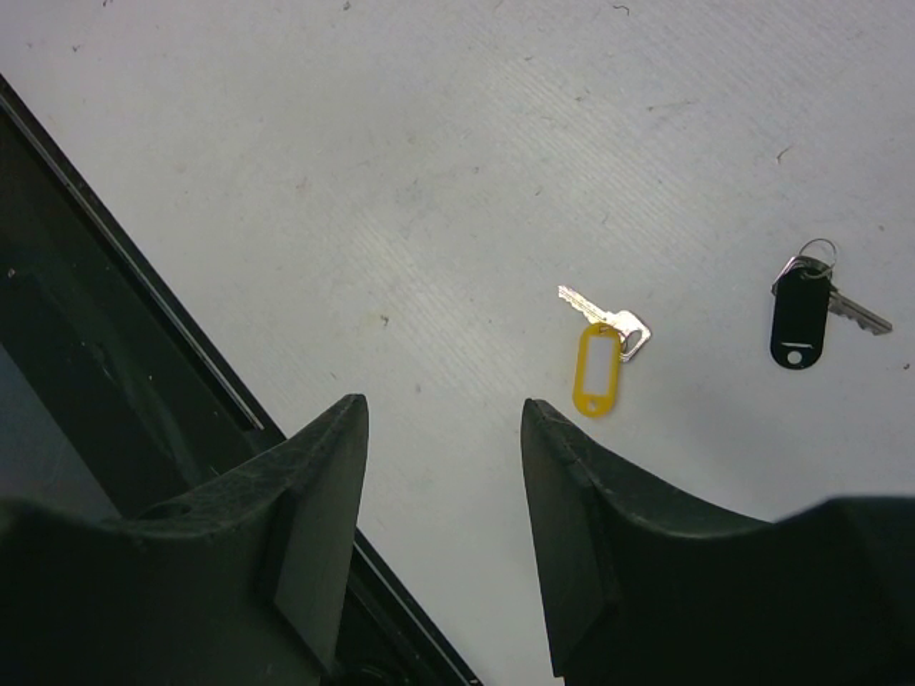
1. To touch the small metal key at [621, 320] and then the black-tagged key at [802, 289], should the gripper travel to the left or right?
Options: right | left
right
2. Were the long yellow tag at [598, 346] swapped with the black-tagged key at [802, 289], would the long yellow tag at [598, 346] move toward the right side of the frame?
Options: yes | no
yes
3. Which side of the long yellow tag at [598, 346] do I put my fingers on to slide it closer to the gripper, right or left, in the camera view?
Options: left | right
right
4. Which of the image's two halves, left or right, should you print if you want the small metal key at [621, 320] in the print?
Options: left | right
right
